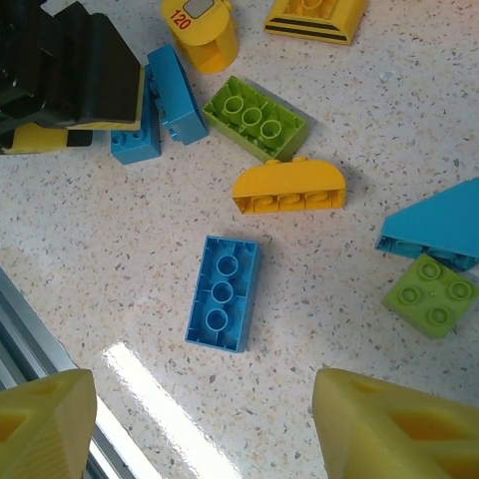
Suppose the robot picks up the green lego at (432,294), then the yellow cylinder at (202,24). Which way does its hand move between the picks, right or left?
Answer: left
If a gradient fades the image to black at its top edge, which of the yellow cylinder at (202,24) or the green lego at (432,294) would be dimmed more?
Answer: the yellow cylinder
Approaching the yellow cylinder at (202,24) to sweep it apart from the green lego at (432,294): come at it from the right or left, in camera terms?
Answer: right
